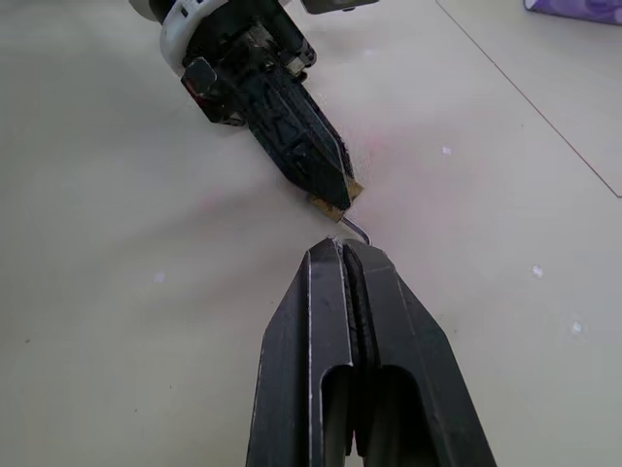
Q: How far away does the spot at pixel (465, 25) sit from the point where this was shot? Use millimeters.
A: The camera is 318 millimeters from the spot at pixel (465, 25).
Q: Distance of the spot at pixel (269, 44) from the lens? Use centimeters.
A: Around 18.7 centimeters.
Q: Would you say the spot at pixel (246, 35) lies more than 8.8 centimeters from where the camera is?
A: yes
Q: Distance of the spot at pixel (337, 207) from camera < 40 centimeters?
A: yes
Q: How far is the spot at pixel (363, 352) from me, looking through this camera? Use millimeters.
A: Roughly 63 millimeters from the viewpoint.
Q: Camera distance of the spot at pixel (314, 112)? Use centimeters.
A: I'd say 18.6 centimeters.
